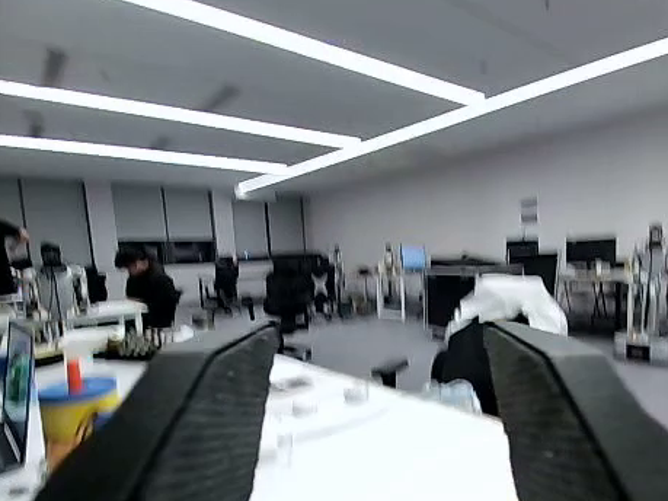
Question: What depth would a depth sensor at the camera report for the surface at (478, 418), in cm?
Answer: I'd say 83.9 cm.

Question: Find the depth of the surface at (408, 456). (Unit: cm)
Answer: I'd say 69.4 cm.

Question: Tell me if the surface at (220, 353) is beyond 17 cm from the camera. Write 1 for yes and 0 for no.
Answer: 0

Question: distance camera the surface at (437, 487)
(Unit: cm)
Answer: The depth is 59.5 cm.

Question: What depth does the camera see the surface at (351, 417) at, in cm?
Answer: Roughly 88.4 cm.

